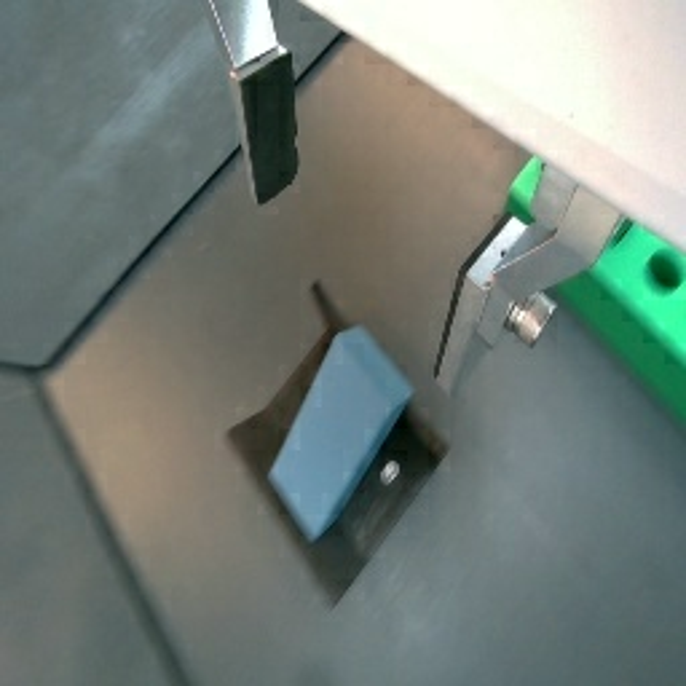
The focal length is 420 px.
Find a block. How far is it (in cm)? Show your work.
Location: (355, 397)
Opposite edges: (299, 415), (376, 454)
Size in pixels = √((376 − 299)² + (454 − 415)²) = 86 px
Physical size ≈ 5.5 cm
Distance from the camera = focal length × physical size / size in pixels = 420 × 5.5 / 86 = 26.9 cm
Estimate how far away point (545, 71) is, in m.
0.067
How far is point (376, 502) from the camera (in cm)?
31.2
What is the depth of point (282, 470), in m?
0.294
